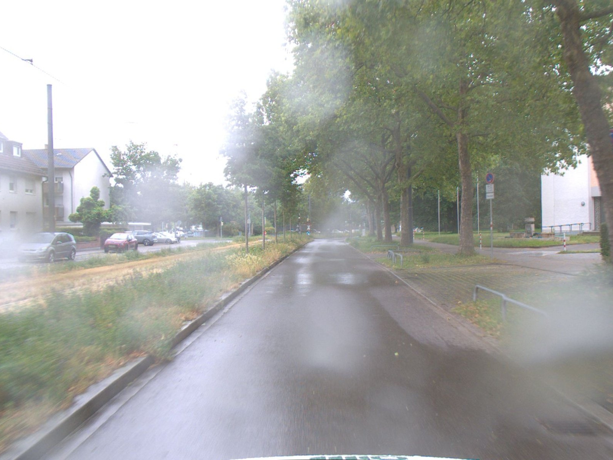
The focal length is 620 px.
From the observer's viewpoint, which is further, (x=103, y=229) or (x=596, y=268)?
(x=103, y=229)

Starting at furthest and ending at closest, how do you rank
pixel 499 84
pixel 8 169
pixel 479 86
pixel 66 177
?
pixel 66 177, pixel 8 169, pixel 479 86, pixel 499 84

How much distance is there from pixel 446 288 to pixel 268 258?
11.6m

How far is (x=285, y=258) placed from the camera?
1204 inches

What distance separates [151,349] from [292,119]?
2855 cm

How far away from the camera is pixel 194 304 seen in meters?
10.3

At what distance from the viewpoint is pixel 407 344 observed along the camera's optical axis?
27.3ft

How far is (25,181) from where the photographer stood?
5156cm

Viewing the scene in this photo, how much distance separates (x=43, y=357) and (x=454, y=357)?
14.8 ft

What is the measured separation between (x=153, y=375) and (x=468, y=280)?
37.9ft

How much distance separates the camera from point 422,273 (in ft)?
62.9

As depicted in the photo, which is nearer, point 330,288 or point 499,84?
point 330,288

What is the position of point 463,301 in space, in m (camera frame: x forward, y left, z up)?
(12.36, -3.15, -1.38)

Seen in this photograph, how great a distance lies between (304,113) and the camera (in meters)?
34.7

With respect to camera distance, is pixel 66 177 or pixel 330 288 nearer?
pixel 330 288

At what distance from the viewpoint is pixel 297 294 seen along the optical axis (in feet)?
47.3

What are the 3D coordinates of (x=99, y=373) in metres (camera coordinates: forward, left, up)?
(5.81, 1.92, -1.27)

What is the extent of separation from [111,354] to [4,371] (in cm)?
162

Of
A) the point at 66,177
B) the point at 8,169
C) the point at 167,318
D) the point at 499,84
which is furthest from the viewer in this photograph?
the point at 66,177

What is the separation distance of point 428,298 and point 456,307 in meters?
1.87

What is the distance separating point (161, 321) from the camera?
954 cm

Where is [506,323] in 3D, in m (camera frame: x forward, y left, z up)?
(9.27, -3.02, -1.34)

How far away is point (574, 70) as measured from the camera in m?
12.2
